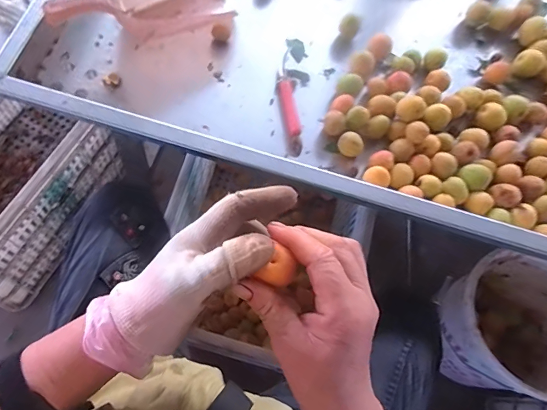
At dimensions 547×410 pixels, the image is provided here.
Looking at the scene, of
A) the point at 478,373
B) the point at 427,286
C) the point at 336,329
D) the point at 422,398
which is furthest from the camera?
the point at 427,286

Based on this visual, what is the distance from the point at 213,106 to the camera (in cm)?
64.3

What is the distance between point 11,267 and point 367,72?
2.431 feet

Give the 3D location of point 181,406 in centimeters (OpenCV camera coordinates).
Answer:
(-7.7, 17.0, 31.5)

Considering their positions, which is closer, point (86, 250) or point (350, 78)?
point (86, 250)

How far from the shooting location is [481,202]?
1.988ft

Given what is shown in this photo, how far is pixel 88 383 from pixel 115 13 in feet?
1.880

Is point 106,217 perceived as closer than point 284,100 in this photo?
Yes

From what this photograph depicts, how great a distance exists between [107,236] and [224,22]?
1.323 feet

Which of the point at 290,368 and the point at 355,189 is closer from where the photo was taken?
the point at 290,368

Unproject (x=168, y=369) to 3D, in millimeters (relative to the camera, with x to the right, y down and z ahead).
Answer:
(-105, 164, 376)

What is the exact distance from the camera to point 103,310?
0.852 feet

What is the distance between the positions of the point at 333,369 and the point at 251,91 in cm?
51.1

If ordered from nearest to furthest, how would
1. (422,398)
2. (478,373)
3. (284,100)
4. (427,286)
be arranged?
(422,398) → (284,100) → (478,373) → (427,286)

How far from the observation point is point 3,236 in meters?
0.655

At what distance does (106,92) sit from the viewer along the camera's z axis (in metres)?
0.623

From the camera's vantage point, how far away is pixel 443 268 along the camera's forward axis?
1017 millimetres

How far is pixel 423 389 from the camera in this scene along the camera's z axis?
0.525 metres

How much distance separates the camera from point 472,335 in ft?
2.375

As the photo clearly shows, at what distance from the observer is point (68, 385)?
9.95 inches

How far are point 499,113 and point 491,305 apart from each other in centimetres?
39.7

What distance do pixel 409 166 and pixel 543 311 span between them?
1.665ft

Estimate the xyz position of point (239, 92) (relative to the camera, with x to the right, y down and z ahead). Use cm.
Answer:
(-5.9, -17.6, 66.3)
